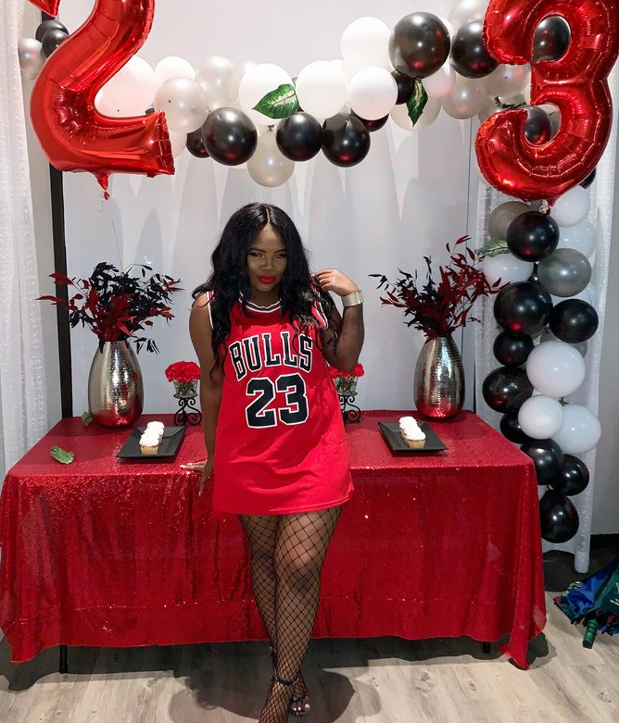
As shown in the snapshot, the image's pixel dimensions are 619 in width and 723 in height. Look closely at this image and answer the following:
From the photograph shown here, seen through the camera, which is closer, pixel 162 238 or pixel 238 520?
pixel 238 520

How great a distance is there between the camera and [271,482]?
184 cm

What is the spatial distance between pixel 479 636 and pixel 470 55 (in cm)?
184

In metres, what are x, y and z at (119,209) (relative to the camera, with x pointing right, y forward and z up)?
(-0.74, 2.76, 0.59)

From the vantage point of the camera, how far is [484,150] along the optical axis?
215cm

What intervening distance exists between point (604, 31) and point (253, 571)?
184cm

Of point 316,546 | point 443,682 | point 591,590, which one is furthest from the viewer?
point 591,590

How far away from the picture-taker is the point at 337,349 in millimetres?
1950

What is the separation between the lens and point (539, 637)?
245cm

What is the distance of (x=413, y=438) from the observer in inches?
91.1

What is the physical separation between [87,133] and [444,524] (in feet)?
5.29

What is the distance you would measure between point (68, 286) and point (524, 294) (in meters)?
1.73

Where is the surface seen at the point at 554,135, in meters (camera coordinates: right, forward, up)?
(0.80, 2.31, 0.74)

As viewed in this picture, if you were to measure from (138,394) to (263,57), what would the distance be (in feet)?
4.47

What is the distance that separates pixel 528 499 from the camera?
7.26 feet

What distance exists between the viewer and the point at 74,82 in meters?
1.99

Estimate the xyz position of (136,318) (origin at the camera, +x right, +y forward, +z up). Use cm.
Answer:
(-61, 250, 15)

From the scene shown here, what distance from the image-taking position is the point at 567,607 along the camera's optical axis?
259cm

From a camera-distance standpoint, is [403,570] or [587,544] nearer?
[403,570]

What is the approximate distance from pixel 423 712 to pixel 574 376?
121 cm

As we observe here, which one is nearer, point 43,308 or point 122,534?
point 122,534

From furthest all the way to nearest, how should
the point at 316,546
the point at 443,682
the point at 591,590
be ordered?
the point at 591,590 → the point at 443,682 → the point at 316,546

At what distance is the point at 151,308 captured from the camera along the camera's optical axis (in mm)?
2553
